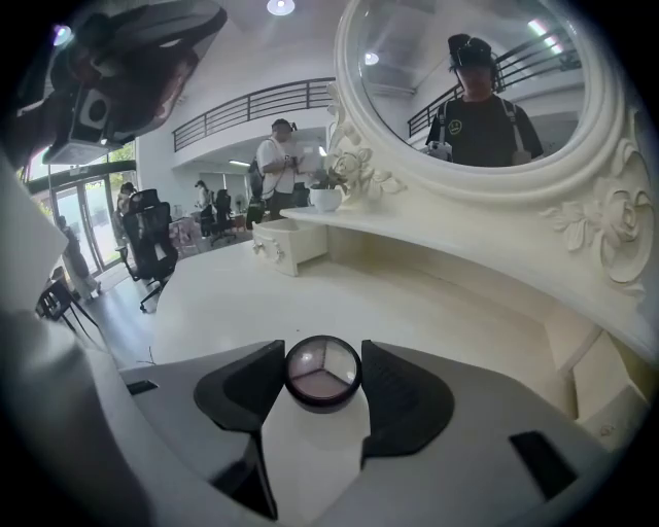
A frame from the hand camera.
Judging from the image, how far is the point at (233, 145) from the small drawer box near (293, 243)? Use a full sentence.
The distance from the point at (233, 145) to the small drawer box near (293, 243) is 4000 mm.

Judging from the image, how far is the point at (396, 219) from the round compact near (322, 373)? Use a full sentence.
The distance from the point at (396, 219) to the round compact near (322, 373) is 255 mm.

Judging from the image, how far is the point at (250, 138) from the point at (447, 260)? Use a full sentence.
The distance from the point at (250, 138) to the point at (447, 260) is 3836 mm.

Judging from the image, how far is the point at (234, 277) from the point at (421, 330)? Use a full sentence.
The distance from the point at (234, 277) to the point at (421, 330) is 289 mm.

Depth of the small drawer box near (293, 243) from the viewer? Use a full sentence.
The distance from the camera to the small drawer box near (293, 243) is 235 mm.

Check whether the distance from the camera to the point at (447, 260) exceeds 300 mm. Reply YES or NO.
NO

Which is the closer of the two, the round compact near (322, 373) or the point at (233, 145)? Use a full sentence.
Comparing how far the round compact near (322, 373) and the point at (233, 145) are from the camera, the nearer is the round compact near (322, 373).

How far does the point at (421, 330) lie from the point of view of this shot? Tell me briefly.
The point at (421, 330) is at a depth of 145 mm.

